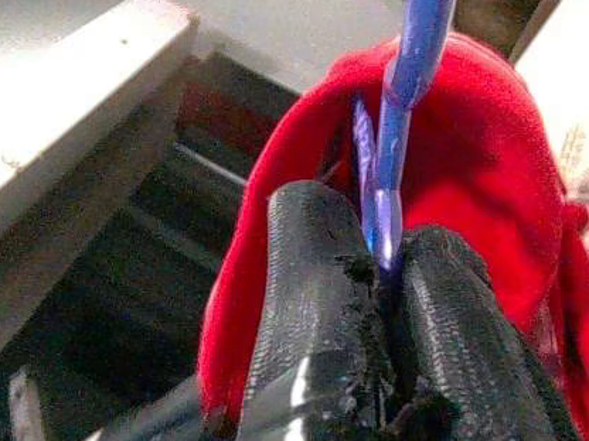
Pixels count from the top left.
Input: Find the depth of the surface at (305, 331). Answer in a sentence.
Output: The depth of the surface at (305, 331) is 6.2 centimetres.
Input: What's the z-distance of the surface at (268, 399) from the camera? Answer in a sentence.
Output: The distance between the lens and the surface at (268, 399) is 5.9 centimetres.
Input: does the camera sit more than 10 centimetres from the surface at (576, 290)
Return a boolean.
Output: true
